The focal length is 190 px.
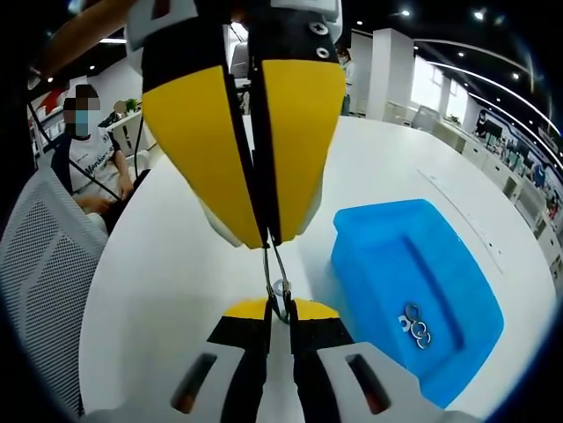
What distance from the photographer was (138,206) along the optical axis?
0.22m

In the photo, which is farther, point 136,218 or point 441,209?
point 441,209

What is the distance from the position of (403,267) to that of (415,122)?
292.5 cm

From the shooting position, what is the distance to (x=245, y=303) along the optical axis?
9.3cm

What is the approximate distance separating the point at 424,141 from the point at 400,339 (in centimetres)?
77.8

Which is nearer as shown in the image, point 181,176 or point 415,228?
point 415,228

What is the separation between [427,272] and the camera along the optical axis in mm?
146

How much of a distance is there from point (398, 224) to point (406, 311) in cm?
8.9

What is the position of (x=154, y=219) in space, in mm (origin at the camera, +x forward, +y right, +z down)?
(203, -170, 5)

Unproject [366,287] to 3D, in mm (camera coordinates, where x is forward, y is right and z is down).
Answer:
(104, 53, 46)

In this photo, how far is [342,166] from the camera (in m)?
0.31

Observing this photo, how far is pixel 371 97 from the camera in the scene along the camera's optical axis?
315.7 centimetres

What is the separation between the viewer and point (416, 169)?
32.8 centimetres

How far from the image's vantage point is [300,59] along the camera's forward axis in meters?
0.03

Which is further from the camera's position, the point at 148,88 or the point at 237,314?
the point at 237,314

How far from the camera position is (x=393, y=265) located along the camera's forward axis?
6.23 inches

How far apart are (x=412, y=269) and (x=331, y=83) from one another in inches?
7.49

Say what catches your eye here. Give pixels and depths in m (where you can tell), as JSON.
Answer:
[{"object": "container", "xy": [388, 239], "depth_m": 0.179}, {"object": "washer", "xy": [282, 285]}]
